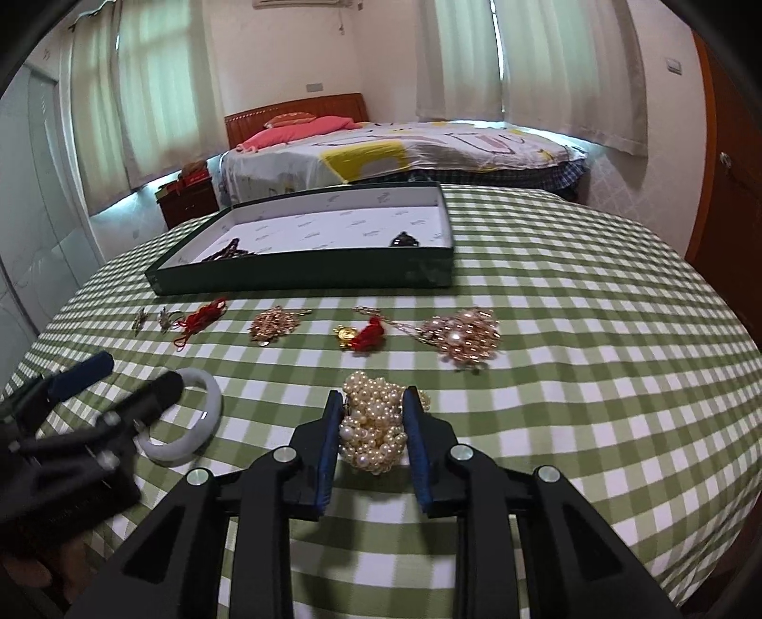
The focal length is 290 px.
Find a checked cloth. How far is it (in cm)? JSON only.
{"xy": [591, 381], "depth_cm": 13.6}
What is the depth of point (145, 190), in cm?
170.5
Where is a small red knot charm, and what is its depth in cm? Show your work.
Pixel: (369, 338)
Edge pixels: (358, 351), (381, 324)
Apparent span = √((381 - 358)² + (351 - 324)²) = 35 px
True span ≈ 2.2 cm
Distance from the camera = focal length · true span / apparent span = 290 · 2.2 / 35 = 18.2 cm
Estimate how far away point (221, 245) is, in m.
0.363
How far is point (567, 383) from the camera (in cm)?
13.9
